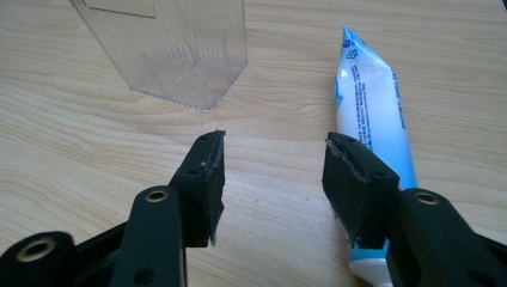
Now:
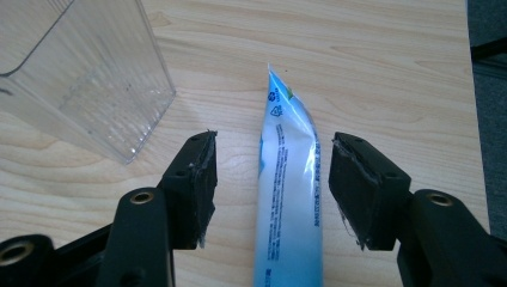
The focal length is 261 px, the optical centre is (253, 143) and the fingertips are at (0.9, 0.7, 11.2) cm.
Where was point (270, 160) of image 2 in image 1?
[349, 93]
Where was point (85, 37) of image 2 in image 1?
out of view
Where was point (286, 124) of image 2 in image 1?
[361, 63]
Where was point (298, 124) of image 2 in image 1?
[373, 62]
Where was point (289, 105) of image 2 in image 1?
[364, 49]
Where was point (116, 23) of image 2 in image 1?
out of view
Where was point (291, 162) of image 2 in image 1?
[370, 89]
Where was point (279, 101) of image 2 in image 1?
[354, 45]
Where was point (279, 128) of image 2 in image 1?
[354, 69]
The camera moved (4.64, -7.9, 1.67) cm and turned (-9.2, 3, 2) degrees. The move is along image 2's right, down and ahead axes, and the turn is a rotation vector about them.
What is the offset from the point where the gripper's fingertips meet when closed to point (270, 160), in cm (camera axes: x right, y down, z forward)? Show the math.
In image 1: (349, 93)
Lens distortion: small
Without the rotation = (349, 93) rotated by (9.2, -3, -2) degrees = (335, 46)
Parallax in y = 46 − 160 = -114 px
Pixels from centre = 46 − 143 = -97 px
Depth = (focal length × move down − pixels from centre × move ahead) / parallax = (261 × (-7.9) − (-97) × 1.67) / (-114) = (-2061.9 − (-161.99)) / (-114) = -1899.91 / (-114) = 16.7 cm
Right of the camera = (x − centre x) × depth / focal length = (270 − 253) × 16.7 / 261 = 1.1 cm
Down from the camera = (y − centre y) × depth / focal length = (160 − 143) × 16.7 / 261 = 1.1 cm
Offset = (right, down, depth) − fingertips = (1.1, 1.1, 16.7) − (0.9, 0.7, 11.2) = (0.2, 0.4, 5.5) cm
Between the fingers? no
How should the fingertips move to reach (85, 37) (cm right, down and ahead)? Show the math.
In image 1: out of view, so can't triangulate
Estimated depth ≈ 13.1 cm
Right of the camera = (x − centre x) × depth / focal length = (85 − 253) × 13.1 / 261 = -8.4 cm
Down from the camera = (y − centre y) × depth / focal length = (37 − 143) × 13.1 / 261 = -5.3 cm
Offset = (right, down, depth) − fingertips = (-8.4, -5.3, 13.1) − (0.9, 0.7, 11.2) = (-9.3, -6.0, 1.9) cm
Between the fingers? no
